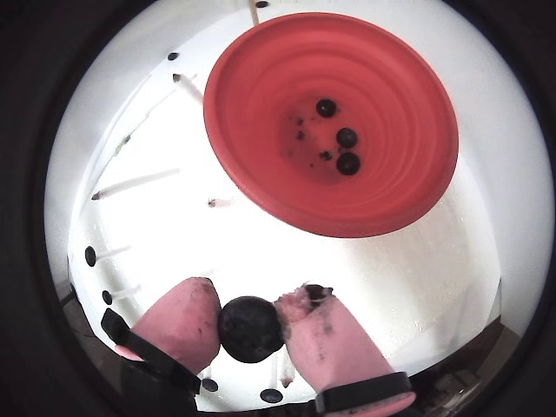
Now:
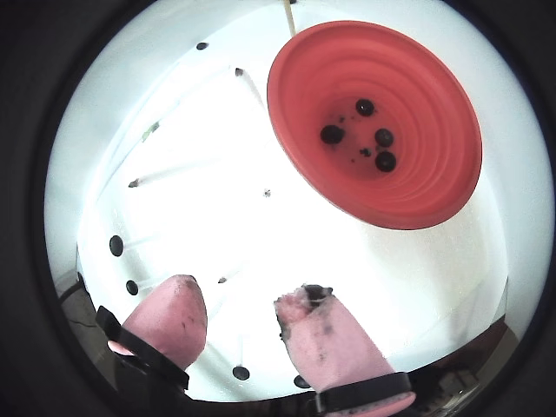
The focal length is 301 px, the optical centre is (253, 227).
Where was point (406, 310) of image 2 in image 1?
[359, 311]
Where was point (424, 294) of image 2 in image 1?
[376, 295]
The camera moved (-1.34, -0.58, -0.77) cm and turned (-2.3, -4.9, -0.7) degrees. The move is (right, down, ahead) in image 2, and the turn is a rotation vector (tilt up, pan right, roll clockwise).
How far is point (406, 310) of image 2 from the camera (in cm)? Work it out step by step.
In image 1: (359, 311)
Lens distortion: small
With the camera's turn undone = (359, 311) rotated by (2.3, 4.9, 0.7) degrees = (387, 302)
Shift in x = 387 - 406 = -19 px
Pixels from centre = 387 - 253 = 134 px
Depth = (focal length * move right - pixels from centre * move ahead) / shift = (301 * (-1.34) - 134 * (-0.77)) / (-19) = (-403.34 - (-103.18)) / (-19) = -300.16 / (-19) = 15.8 cm
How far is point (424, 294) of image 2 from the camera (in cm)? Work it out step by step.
In image 1: (376, 295)
Lens distortion: small
With the camera's turn undone = (376, 295) rotated by (2.3, 4.9, 0.7) degrees = (405, 287)
Shift in x = 405 - 424 = -19 px
Pixels from centre = 405 - 253 = 152 px
Depth = (focal length * move right - pixels from centre * move ahead) / shift = (301 * (-1.34) - 152 * (-0.77)) / (-19) = (-403.34 - (-117.04)) / (-19) = -286.3 / (-19) = 15.1 cm
